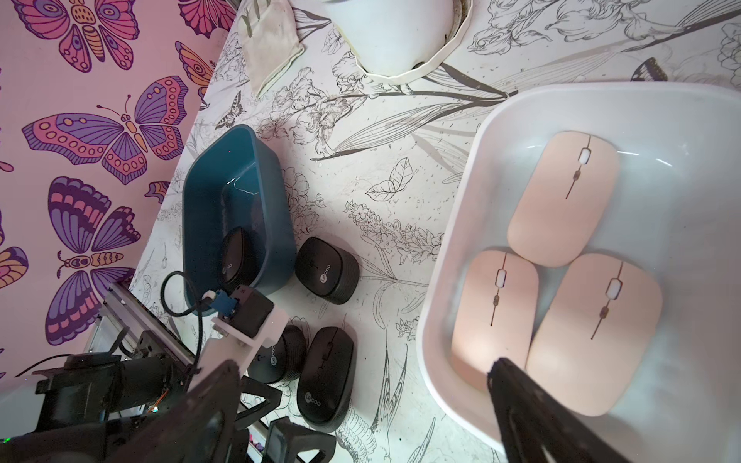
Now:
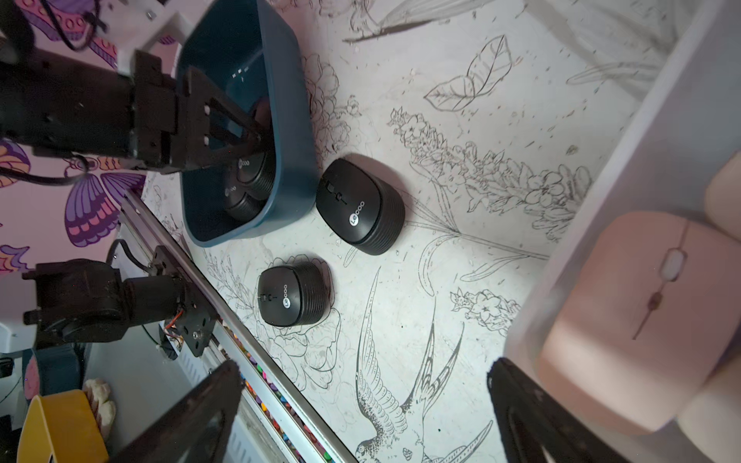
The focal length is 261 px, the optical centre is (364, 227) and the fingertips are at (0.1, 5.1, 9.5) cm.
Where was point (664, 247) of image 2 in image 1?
[496, 269]
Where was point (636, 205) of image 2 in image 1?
[481, 248]
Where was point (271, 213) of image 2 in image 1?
[261, 283]
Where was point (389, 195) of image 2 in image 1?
[347, 259]
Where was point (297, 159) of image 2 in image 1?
[281, 240]
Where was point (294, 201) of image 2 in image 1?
[278, 272]
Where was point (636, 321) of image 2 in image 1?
[489, 314]
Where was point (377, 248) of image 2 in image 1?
[341, 298]
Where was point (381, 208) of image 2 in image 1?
[342, 269]
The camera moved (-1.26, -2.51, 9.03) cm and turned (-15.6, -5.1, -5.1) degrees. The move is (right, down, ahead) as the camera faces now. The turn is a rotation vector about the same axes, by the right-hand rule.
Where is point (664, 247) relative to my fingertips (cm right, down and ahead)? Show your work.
In image 1: (496, 269)
Lens distortion: small
Corrected for the turn = (496, 269) rotated by (15.6, 5.1, 5.1) degrees = (523, 211)
Shift in x = 523 - 664 = -141 px
Pixels from centre = 523 - 364 = 159 px
Depth = (focal length × move right - pixels from centre × move ahead) / shift = (261 × (-1.26) - 159 × 9.03) / (-141) = (-328.86 - 1435.77) / (-141) = -1764.63 / (-141) = 12.5 cm
Right of the camera = (x - centre x) × depth / focal length = (664 - 364) × 12.5 / 261 = 14.4 cm
Down from the camera = (y - centre y) × depth / focal length = (247 - 227) × 12.5 / 261 = 1.0 cm
From the fingertips = (right, down, depth) - fingertips = (14.4, 1.0, 12.5) - (0.1, 5.1, 9.5) = (14.3, -4.1, 3.0) cm
If I closed now, would that point be between the fingertips? no
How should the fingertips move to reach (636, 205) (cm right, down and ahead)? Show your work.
In image 1: (481, 248)
Lens distortion: small
Corrected for the turn = (481, 248) rotated by (15.6, 5.1, 5.1) degrees = (512, 188)
Shift in x = 512 - 636 = -124 px
Pixels from centre = 512 - 364 = 148 px
Depth = (focal length × move right - pixels from centre × move ahead) / shift = (261 × (-1.26) - 148 × 9.03) / (-124) = (-328.86 - 1336.44) / (-124) = -1665.3 / (-124) = 13.4 cm
Right of the camera = (x - centre x) × depth / focal length = (636 - 364) × 13.4 / 261 = 14.0 cm
Down from the camera = (y - centre y) × depth / focal length = (205 - 227) × 13.4 / 261 = -1.1 cm
From the fingertips = (right, down, depth) - fingertips = (14.0, -1.1, 13.4) - (0.1, 5.1, 9.5) = (13.9, -6.2, 3.9) cm
If I closed now, would that point be between the fingertips? no
